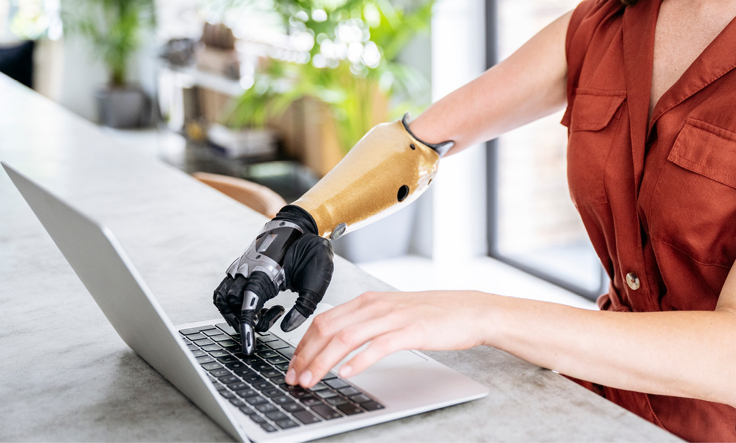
Q: Range to the laptop keyboard? I need it in millimeters. Tell me briefly.
A: Somewhere near 981 millimetres.
Q: Tell me the distance between the camera and point (x=37, y=337). I need it in millimeters. Tell me briefly.
A: Approximately 1112 millimetres.
Q: Tell me how far into the scene point (x=520, y=370) sits, measured from the camera. I need it in millimeters. Tell me briefly.
A: Around 1039 millimetres.
Q: Say the depth of point (x=58, y=336). I need it in millimeters. Tell me briefly.
A: About 1112 millimetres.
Q: is point (x=651, y=354) closer than 1300 millimetres to the camera
True or false?
A: True.
